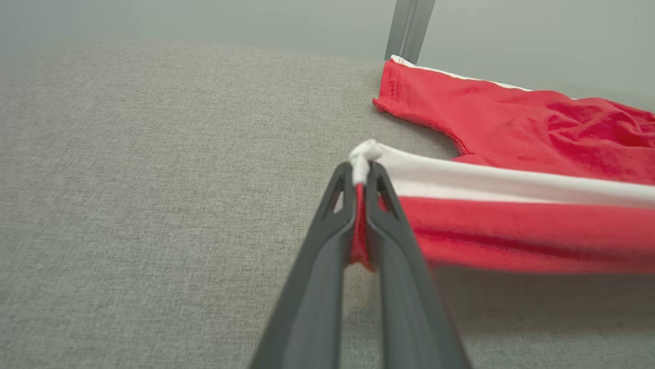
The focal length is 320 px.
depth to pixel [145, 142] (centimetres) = 23.3
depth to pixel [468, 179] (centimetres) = 10.5
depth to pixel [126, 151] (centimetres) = 22.6
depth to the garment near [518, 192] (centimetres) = 10.7
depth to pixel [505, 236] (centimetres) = 10.1
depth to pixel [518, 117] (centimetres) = 27.7
